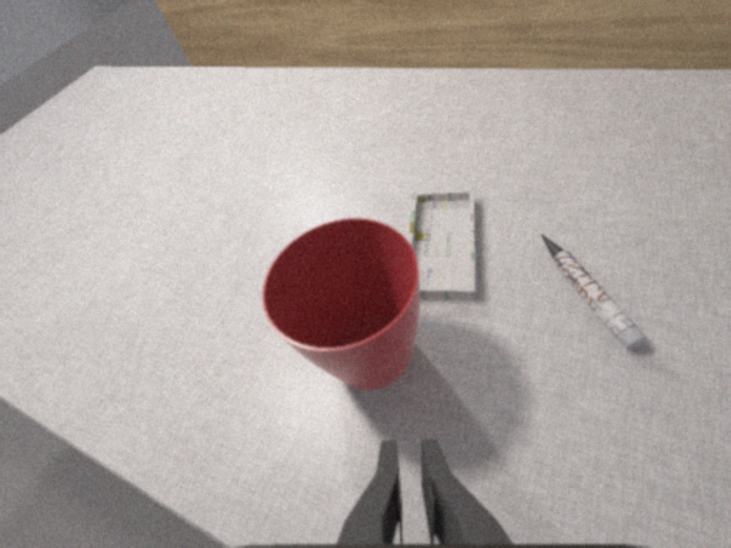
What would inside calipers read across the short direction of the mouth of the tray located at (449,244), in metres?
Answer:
0.045 metres
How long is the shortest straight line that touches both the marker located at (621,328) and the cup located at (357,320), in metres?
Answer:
0.115 metres
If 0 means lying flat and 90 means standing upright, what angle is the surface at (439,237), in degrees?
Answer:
0 deg
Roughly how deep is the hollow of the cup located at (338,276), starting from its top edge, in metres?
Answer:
0.090 metres
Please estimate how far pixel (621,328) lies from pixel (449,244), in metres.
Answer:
0.132 metres
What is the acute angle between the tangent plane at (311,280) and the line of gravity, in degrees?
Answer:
8 deg
